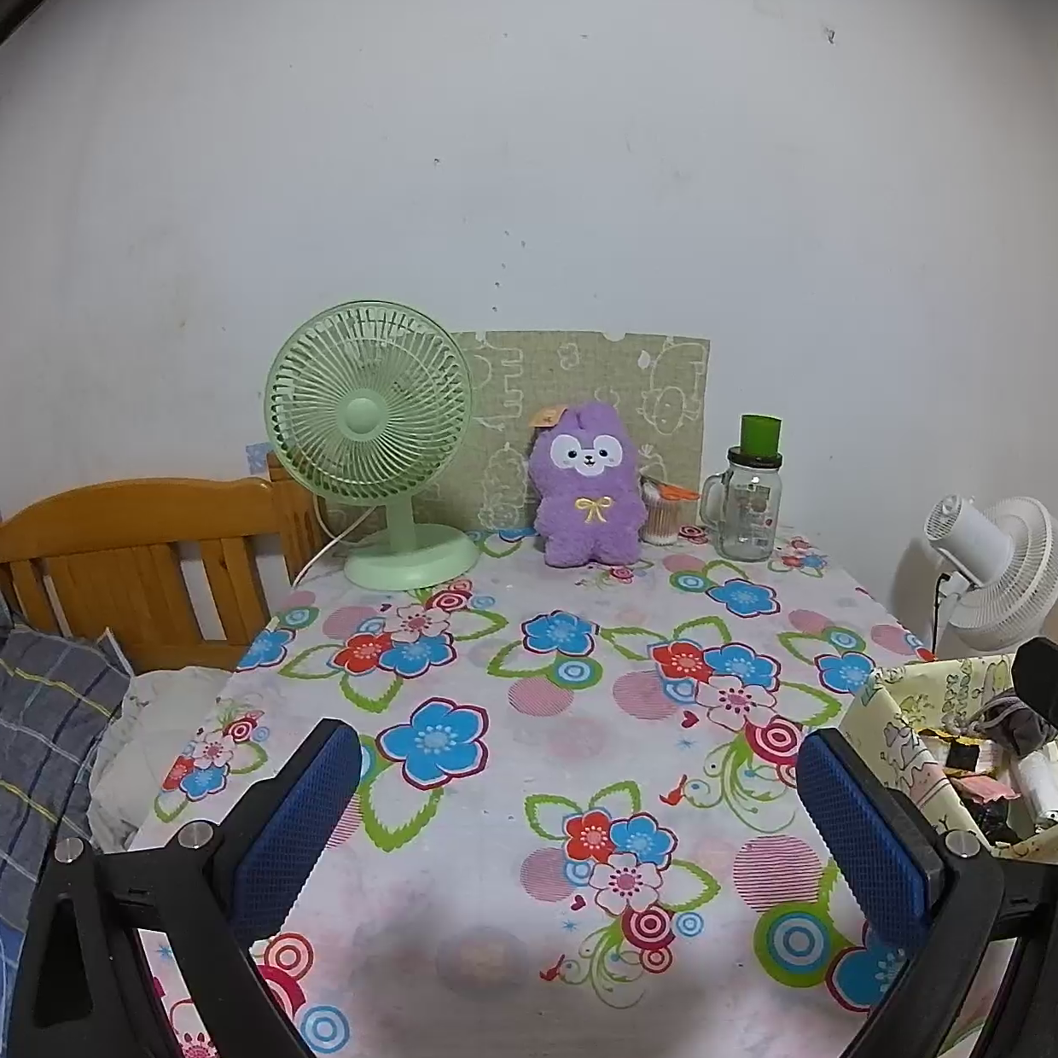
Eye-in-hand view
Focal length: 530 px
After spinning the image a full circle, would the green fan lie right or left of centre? Left.
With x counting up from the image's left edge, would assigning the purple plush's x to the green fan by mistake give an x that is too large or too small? Too large.
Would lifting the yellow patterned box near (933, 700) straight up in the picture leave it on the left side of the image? No.
